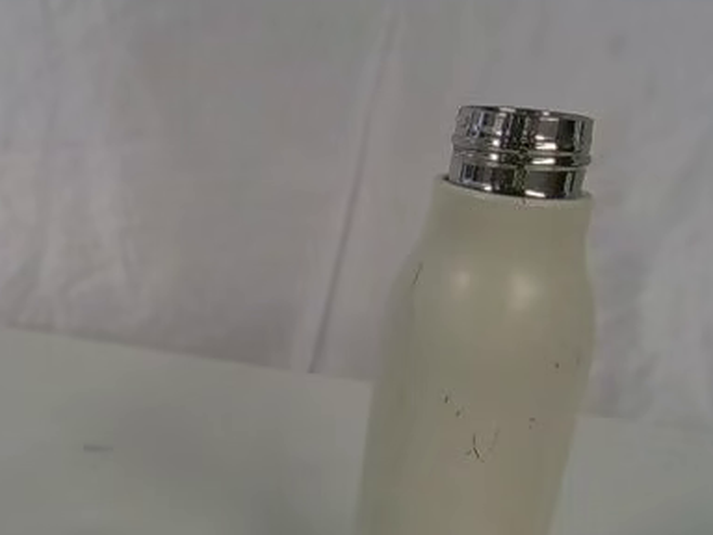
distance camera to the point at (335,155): 59 cm
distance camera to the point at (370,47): 57 cm
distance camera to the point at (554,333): 22 cm
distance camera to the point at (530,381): 22 cm
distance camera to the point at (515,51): 57 cm
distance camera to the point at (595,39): 56 cm
